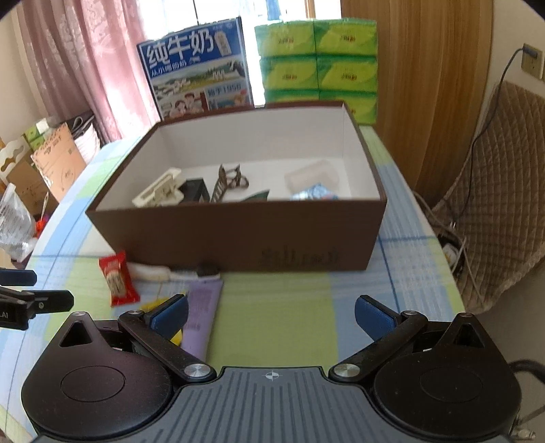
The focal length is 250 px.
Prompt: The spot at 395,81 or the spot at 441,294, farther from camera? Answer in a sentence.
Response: In this photo, of the spot at 395,81 and the spot at 441,294, the more distant one is the spot at 395,81.

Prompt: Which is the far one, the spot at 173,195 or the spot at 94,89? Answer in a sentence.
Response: Ranking the spot at 173,195 and the spot at 94,89 by depth, the farther comes out as the spot at 94,89.

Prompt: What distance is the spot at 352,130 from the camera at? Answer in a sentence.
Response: Along the camera's viewing axis, the spot at 352,130 is 324 millimetres out.

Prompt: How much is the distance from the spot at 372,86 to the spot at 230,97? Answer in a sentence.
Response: Measured point to point, the spot at 372,86 and the spot at 230,97 are 316 millimetres apart.

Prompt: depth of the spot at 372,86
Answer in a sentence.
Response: From where the picture was taken, the spot at 372,86 is about 450 millimetres away.

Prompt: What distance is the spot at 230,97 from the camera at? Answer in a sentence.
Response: The spot at 230,97 lies at roughly 516 millimetres from the camera.

